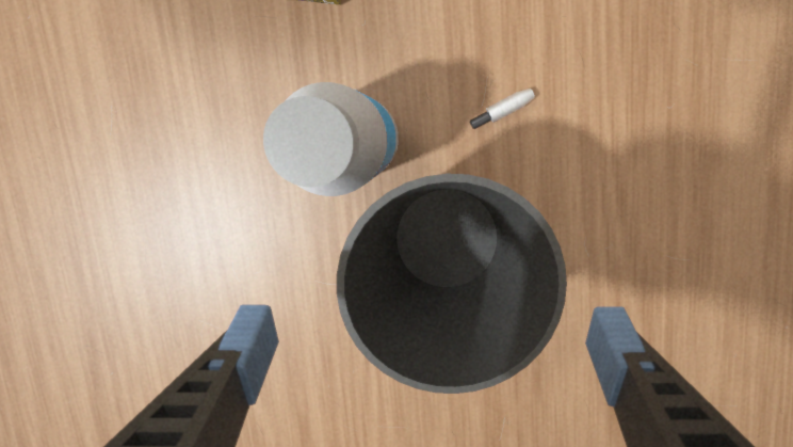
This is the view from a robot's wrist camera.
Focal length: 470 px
<question>Would the gripper still be short of the bottle after advancing 2.6 inches in the direction it points? (Y/N)</question>
<answer>N</answer>
<question>Sighting down the gripper, is the bottle within 1 inch of that line? (Y/N)</question>
<answer>N</answer>
<question>Fingers closer to the plug or pixel <125, 312>?</question>
<answer>plug</answer>
